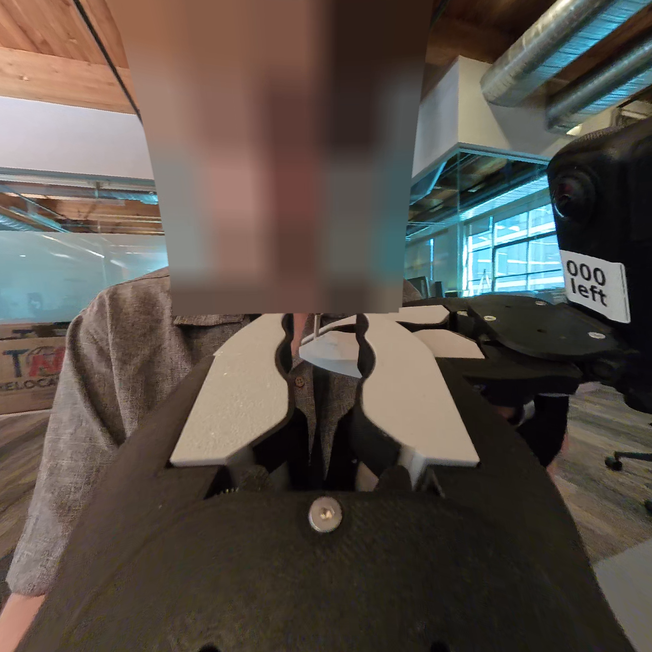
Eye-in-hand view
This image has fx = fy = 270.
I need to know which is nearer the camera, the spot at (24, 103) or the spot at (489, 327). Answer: spot at (489, 327)
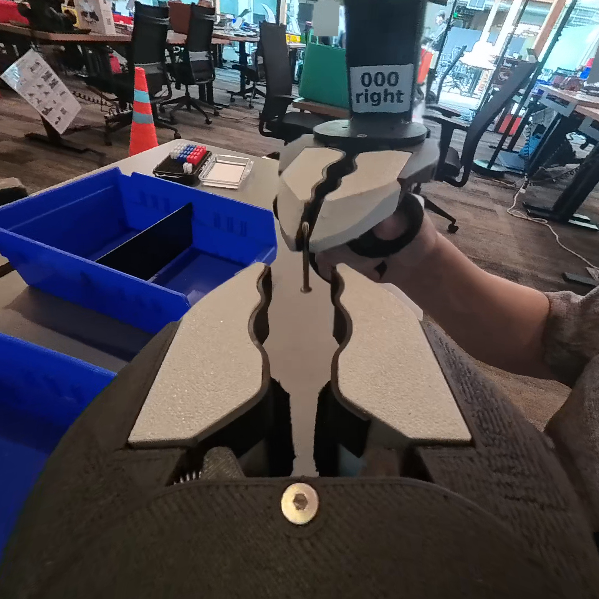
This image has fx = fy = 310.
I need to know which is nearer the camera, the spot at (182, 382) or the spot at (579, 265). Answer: spot at (182, 382)
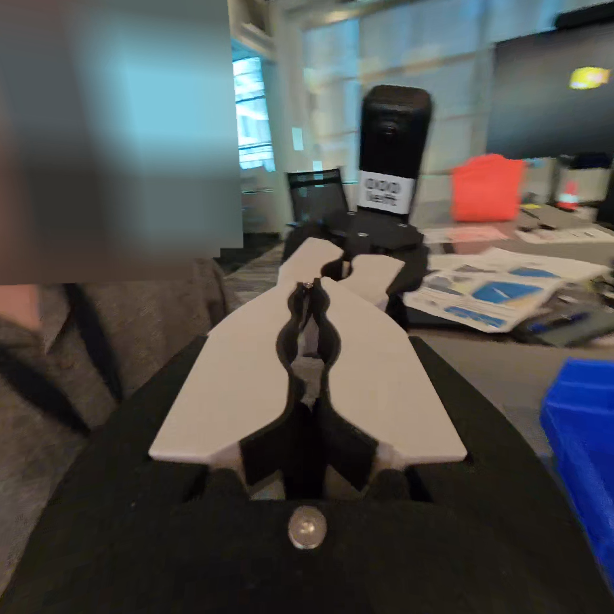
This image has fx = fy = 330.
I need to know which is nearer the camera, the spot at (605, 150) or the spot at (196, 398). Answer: spot at (196, 398)
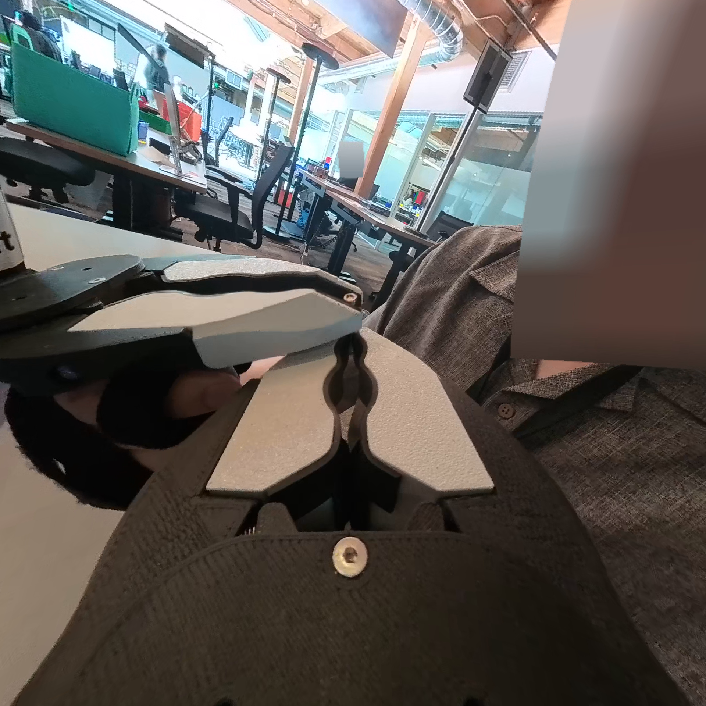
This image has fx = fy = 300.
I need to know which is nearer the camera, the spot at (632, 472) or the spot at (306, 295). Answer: spot at (306, 295)
